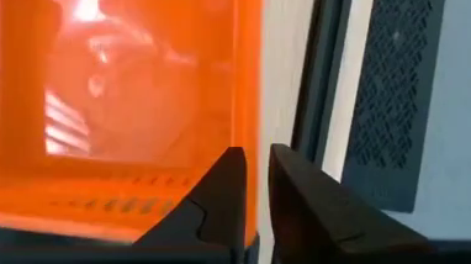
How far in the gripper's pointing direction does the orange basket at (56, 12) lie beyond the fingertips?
0.121m.

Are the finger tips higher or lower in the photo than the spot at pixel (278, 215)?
Higher.

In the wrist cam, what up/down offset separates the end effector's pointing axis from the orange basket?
0.022m up.

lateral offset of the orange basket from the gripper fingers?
0.098m left.

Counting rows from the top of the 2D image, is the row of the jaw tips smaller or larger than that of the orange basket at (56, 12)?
Larger.

